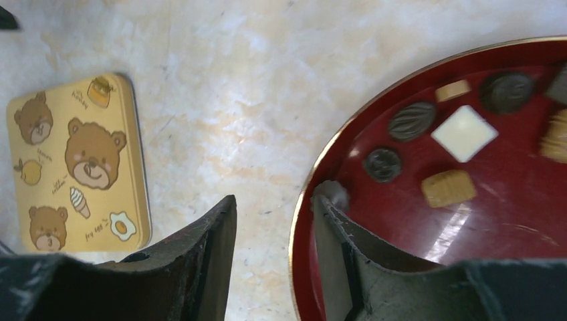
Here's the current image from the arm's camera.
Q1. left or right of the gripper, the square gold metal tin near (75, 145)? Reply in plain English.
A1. For the square gold metal tin near (75, 145), it's left.

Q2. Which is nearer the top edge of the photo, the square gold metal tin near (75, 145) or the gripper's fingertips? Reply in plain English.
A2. The square gold metal tin near (75, 145) is nearer the top of the photo than the gripper's fingertips.

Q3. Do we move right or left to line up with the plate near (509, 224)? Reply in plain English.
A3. Right, judging by the image.

